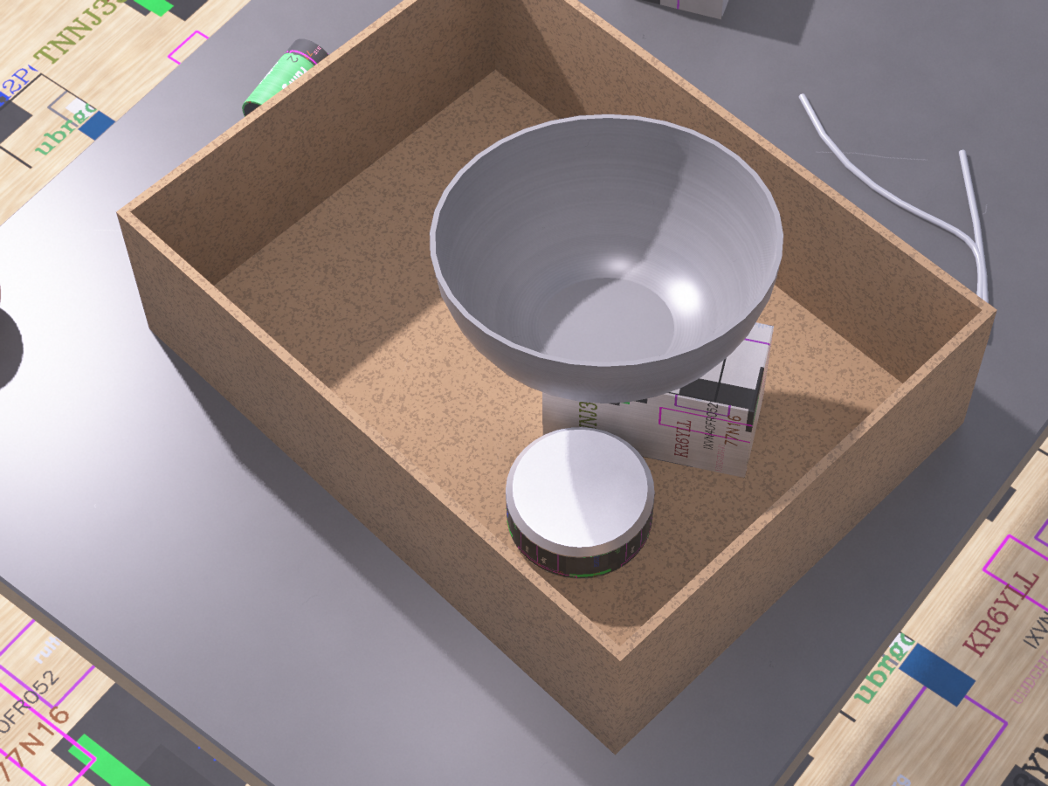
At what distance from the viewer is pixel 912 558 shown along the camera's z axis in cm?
127.0

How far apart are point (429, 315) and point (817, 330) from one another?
0.239 m

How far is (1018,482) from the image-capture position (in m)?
2.305

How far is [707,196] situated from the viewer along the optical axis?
4.133 feet

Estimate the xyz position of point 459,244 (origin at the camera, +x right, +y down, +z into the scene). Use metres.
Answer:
(-0.036, -0.084, 1.240)

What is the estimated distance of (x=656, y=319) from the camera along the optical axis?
1.256 m

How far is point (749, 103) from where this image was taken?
1.451 m

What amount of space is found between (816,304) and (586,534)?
224 mm

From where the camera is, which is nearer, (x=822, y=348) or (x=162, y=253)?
(x=162, y=253)

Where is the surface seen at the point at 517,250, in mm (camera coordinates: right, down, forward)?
(-4, -82, 1272)

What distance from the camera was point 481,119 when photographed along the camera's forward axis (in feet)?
4.735

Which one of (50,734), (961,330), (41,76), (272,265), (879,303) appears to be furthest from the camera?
(41,76)

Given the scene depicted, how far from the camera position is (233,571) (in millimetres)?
1272

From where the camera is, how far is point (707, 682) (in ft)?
4.038

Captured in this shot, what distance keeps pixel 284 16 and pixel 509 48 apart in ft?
0.557

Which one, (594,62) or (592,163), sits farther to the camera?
(594,62)

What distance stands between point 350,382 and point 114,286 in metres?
0.168
